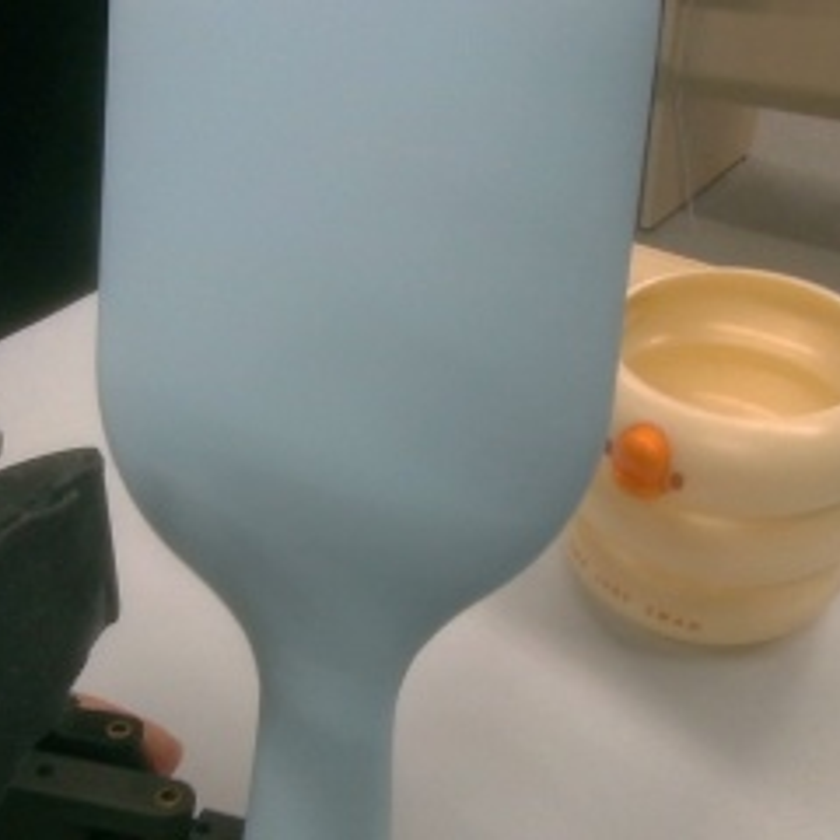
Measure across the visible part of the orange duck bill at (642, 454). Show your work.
Real size: about 2.1 cm
Edge pixels: (642, 425), (642, 495)
Apparent size = 495 - 425 = 70 px
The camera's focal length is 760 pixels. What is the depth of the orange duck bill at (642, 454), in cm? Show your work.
Distance from the camera = focal length * real size / apparent size = 760 * 2.1 / 70 = 22.8 cm
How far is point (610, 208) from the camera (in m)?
0.092
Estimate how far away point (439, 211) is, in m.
0.085
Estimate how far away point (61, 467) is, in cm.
8.3
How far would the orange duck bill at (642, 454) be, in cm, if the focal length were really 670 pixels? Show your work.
Distance from the camera = focal length * real size / apparent size = 670 * 2.1 / 70 = 20.1 cm
